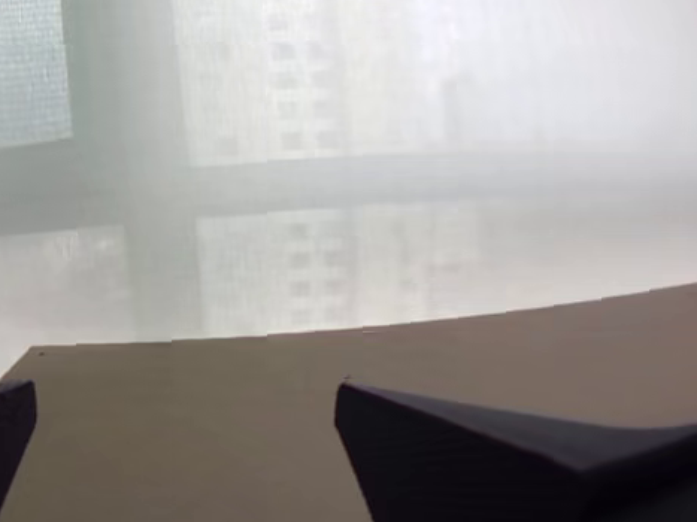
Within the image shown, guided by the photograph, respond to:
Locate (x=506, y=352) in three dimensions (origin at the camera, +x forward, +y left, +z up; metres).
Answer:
(0.436, -0.143, -0.077)

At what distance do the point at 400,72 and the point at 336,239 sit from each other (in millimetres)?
208

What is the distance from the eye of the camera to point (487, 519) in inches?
2.59

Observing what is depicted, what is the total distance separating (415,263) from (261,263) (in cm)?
18.8

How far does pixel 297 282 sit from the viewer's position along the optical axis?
1.944ft

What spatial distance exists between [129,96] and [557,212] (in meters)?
0.563

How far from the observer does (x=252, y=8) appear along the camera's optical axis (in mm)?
505

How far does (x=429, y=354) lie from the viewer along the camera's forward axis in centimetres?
43.3

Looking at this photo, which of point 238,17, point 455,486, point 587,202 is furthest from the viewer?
point 587,202

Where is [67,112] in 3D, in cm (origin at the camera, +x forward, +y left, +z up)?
(47.3, 29.0, 16.3)

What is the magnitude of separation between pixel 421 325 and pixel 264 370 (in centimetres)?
16.9

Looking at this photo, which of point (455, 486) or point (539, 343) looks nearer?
point (455, 486)

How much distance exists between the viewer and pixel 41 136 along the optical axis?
0.469m

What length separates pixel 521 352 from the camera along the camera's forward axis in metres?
0.435

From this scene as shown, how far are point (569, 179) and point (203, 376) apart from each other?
551 mm

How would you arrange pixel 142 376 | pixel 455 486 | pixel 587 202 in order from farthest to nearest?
pixel 587 202, pixel 142 376, pixel 455 486

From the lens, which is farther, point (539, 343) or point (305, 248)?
point (305, 248)

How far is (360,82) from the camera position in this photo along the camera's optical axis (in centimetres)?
55.8

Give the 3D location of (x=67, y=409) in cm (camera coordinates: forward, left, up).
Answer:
(31.8, 19.6, -11.0)

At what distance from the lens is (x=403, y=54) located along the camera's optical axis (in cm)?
56.5

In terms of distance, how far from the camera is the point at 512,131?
627mm

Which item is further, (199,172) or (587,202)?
(587,202)

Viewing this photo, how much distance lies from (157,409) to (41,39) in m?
0.412
